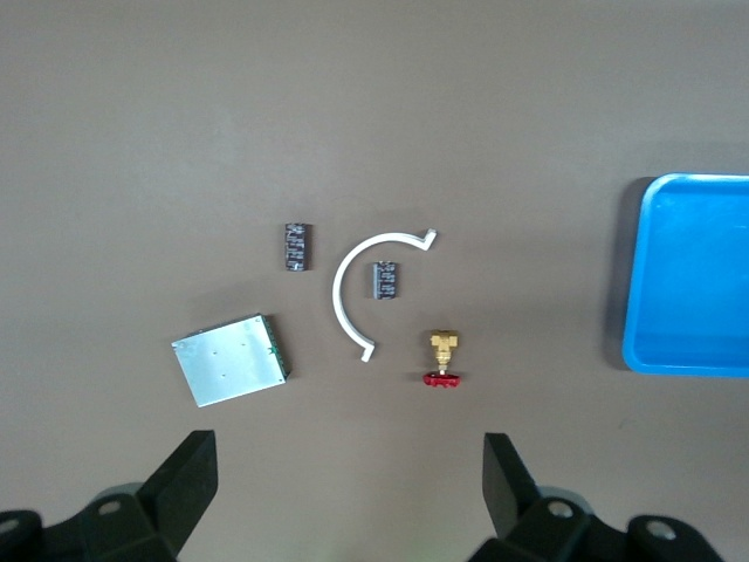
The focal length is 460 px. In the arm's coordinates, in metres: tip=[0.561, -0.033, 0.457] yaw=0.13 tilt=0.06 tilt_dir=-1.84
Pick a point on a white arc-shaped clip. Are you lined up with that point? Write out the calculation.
White arc-shaped clip: at (391, 237)
Spot straight below the gripper: (378, 284)
Offset right in the image ≈ 0.017 m
Offset up in the image ≈ 0.062 m
Image right, in the arm's axes = (cos(yaw), sin(yaw)) = (cos(0.13), sin(0.13)) = (0.992, 0.130)
Image up, in the arm's axes = (-sin(yaw), cos(yaw)) = (-0.130, 0.992)
Move = offset right × image right + offset up × image up = 0.017 × (0.992, 0.130) + 0.062 × (-0.130, 0.992) = (0.009, 0.064) m
New position = tip + move = (0.561, -0.033) + (0.009, 0.064) = (0.570, 0.031) m
Length of the move = √(0.009² + 0.064²) = 0.065 m
Lined up (within 0.02 m)? 0.065 ≥ 0.02, so no
